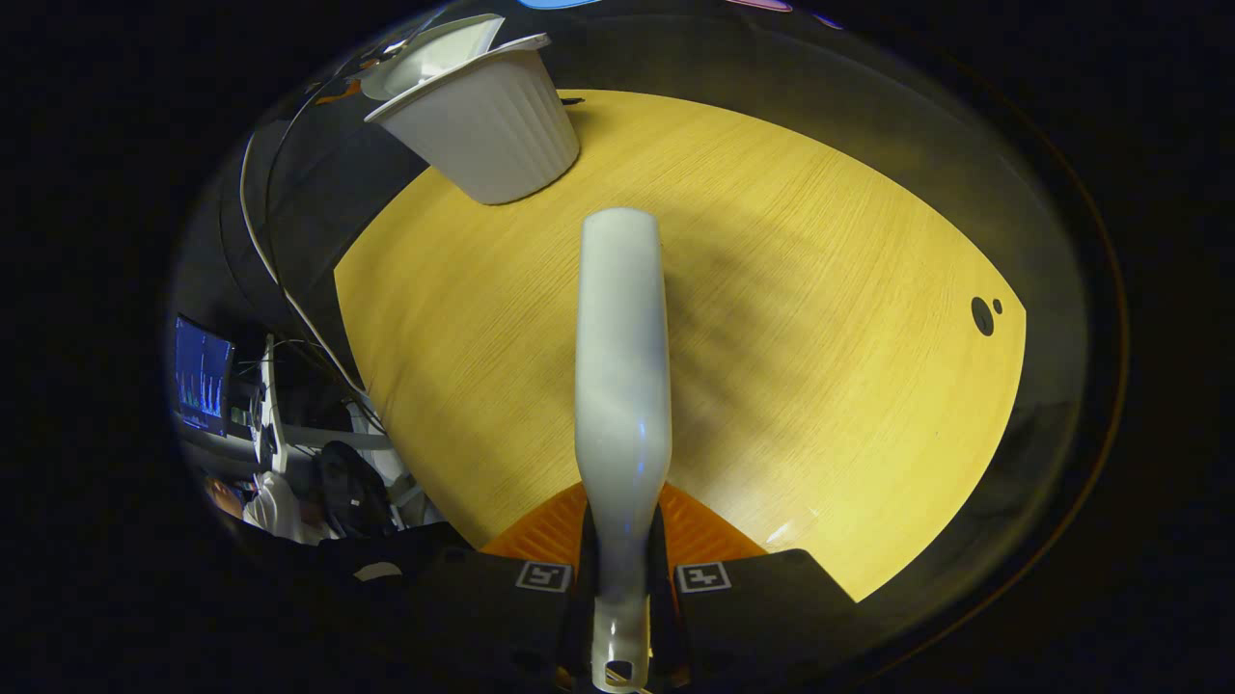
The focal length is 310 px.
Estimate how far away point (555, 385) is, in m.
0.275
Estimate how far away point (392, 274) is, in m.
0.367
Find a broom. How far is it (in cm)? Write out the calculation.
Position in the image: (622, 366)
Opposite edges: (576, 451), (670, 449)
Span in the image = √((670 − 576)² + (451 − 449)²) = 94 px
True span ≈ 3.3 cm
Distance from the camera = focal length × true span ÷ span in the image = 310 × 3.3 ÷ 94 = 10.9 cm
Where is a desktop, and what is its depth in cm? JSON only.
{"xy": [820, 337], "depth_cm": 23.1}
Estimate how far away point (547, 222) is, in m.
0.313
